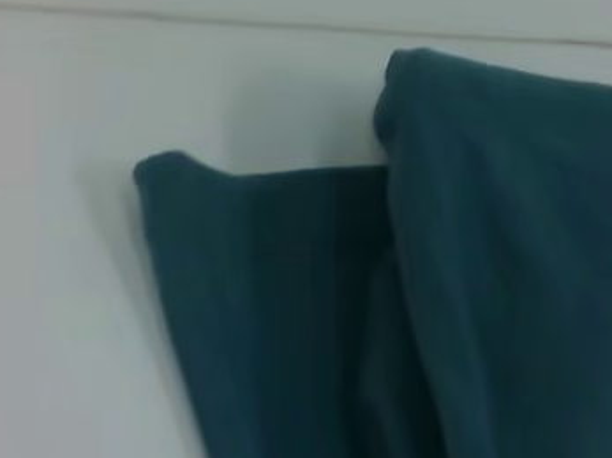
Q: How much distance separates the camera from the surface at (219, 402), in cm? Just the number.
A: 22.7
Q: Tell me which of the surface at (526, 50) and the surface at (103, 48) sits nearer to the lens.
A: surface at (103, 48)
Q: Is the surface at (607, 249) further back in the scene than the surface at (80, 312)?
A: yes
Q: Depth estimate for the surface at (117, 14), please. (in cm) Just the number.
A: 29.7
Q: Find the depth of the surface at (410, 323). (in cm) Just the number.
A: 25.5
